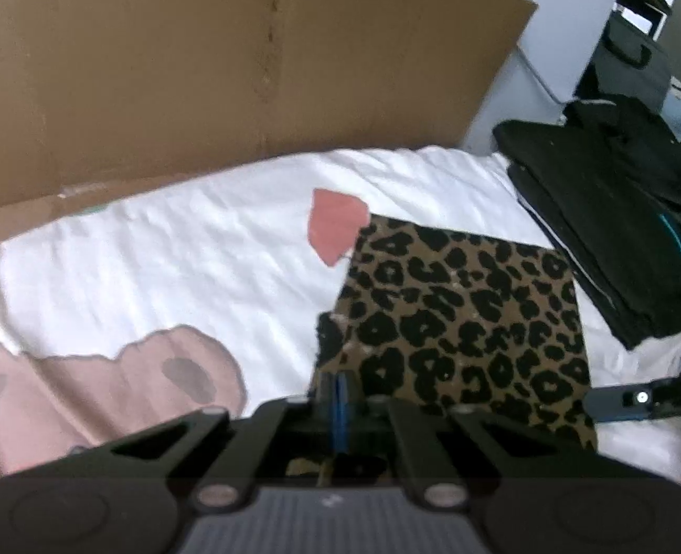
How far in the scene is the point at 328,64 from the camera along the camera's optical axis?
29.0 centimetres

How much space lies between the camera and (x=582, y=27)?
355 millimetres

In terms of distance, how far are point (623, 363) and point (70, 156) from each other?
1.744 ft

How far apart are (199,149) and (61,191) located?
0.148m

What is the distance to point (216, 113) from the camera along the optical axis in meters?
0.304

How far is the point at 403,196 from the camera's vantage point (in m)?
0.333

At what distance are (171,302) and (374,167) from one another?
0.217 meters

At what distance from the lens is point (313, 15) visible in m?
0.244

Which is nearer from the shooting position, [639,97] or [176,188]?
[176,188]

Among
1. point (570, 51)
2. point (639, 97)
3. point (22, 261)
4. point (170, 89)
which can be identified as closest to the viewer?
point (22, 261)

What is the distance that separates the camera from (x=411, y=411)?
0.094m

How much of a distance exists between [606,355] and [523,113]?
0.327m

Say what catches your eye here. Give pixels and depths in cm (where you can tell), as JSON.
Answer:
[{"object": "leopard cloth", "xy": [463, 317]}, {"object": "bed", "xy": [152, 255], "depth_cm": 25.4}]

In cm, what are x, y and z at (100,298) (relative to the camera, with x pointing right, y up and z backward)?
(-16.1, -1.3, -22.3)

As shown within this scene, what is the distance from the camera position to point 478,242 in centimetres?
27.5

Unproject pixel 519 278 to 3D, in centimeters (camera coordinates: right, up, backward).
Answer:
(13.0, 0.0, -26.0)

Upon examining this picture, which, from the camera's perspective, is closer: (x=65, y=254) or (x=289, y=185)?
(x=65, y=254)

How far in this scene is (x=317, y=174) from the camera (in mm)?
334
